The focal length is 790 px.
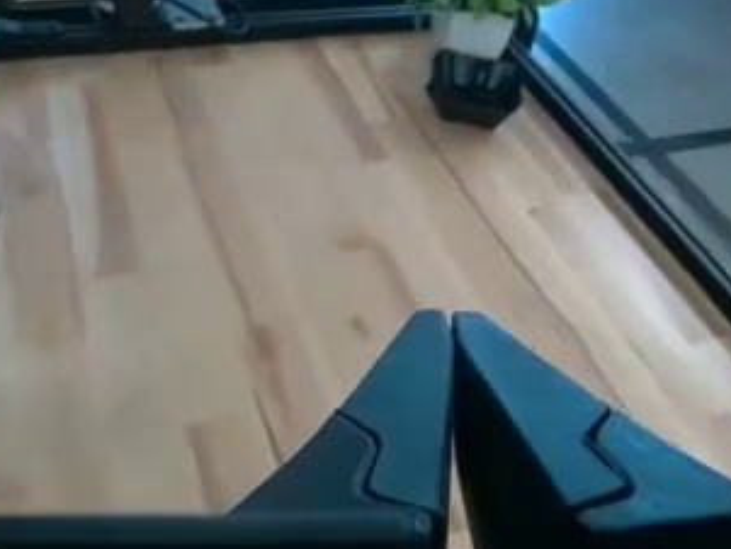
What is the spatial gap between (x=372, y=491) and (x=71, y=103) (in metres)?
0.68

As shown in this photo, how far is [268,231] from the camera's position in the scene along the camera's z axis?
1.959 ft

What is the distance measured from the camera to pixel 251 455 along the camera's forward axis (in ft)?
1.54

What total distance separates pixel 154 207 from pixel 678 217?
1.402 ft

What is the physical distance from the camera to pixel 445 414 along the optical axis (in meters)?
0.08

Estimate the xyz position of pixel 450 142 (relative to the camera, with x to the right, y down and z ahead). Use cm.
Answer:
(7.8, -12.1, 71.0)

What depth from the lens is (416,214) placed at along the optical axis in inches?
24.94

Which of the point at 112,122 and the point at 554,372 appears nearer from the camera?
the point at 554,372

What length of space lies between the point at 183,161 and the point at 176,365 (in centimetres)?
20.3

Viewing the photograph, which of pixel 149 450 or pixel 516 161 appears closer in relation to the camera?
pixel 149 450

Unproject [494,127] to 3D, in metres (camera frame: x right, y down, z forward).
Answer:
(0.122, -0.139, 0.735)

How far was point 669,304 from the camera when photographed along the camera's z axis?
1.965ft

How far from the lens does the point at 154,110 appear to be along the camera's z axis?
0.69 meters

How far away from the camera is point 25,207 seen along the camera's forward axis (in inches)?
22.91

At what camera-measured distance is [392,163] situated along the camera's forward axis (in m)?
0.68

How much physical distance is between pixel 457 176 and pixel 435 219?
6.3cm

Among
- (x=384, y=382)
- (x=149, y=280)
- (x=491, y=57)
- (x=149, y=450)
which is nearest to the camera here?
(x=384, y=382)

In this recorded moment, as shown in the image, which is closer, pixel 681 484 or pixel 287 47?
pixel 681 484

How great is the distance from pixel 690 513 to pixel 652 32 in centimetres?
310.5

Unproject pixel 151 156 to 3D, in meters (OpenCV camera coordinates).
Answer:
(-0.172, -0.096, 0.640)

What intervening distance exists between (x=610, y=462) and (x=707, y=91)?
2.85 metres

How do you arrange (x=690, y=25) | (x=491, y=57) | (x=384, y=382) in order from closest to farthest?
(x=384, y=382)
(x=491, y=57)
(x=690, y=25)

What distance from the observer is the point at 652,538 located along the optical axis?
0.177 ft
